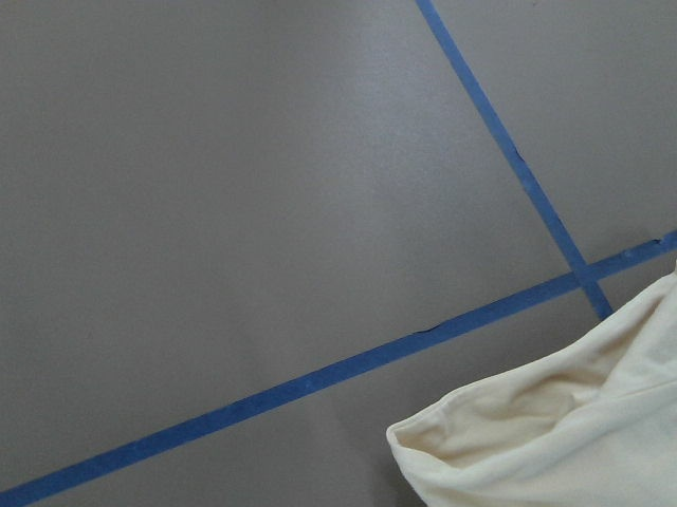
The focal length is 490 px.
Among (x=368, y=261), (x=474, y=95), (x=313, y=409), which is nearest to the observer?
(x=313, y=409)

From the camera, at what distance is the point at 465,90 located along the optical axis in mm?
317

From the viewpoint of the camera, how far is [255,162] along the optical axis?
0.295m

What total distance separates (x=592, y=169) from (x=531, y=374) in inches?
5.51

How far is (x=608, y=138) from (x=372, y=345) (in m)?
0.200

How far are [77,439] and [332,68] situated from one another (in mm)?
259

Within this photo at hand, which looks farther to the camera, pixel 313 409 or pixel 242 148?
pixel 242 148

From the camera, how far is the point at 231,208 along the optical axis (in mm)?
285

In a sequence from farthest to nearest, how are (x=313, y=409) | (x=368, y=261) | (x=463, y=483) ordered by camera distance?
(x=368, y=261), (x=313, y=409), (x=463, y=483)

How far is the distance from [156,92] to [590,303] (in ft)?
0.947

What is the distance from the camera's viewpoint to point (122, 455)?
24.1cm

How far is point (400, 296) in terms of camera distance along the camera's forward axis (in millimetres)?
272

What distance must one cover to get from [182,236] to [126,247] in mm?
31

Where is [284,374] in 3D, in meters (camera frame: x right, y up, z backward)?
(-0.029, -0.062, -0.256)

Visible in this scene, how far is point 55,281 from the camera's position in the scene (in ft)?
0.880

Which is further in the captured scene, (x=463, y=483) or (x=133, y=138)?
(x=133, y=138)

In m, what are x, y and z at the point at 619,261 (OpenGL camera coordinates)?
(0.161, -0.003, -0.282)

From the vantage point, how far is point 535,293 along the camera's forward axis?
275 millimetres

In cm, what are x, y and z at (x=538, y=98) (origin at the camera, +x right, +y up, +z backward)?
(12.9, 10.2, -31.6)

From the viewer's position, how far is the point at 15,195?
28.4 centimetres

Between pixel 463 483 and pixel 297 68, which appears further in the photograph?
pixel 297 68

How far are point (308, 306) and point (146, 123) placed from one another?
0.153 meters

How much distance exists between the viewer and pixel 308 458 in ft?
0.799
